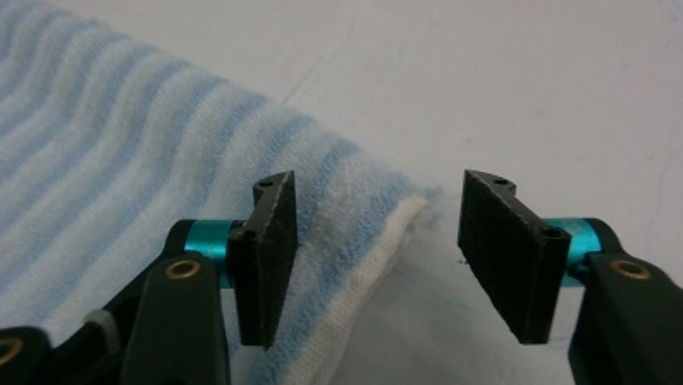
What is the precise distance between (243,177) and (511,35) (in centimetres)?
13.2

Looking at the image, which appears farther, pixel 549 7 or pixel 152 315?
pixel 549 7

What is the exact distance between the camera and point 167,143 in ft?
0.446

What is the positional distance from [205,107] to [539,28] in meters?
0.144

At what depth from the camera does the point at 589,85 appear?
0.145 meters

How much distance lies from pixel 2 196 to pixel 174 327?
5.37 inches

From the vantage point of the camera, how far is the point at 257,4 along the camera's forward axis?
184 mm

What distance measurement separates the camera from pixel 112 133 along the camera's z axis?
5.74 inches

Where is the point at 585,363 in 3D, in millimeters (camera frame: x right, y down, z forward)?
(42, 30, 65)

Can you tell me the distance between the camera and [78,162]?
0.473 feet

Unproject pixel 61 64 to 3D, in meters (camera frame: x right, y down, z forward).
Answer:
(-0.119, -0.055, 0.156)

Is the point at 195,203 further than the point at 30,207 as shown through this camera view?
No

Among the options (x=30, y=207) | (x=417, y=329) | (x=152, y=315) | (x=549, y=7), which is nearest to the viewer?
(x=152, y=315)

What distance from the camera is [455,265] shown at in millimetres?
115

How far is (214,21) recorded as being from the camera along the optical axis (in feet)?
0.590

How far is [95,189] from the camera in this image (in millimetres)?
138

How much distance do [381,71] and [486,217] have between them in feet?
0.302

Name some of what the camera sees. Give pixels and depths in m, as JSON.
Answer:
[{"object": "towel", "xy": [105, 153], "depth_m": 0.145}]
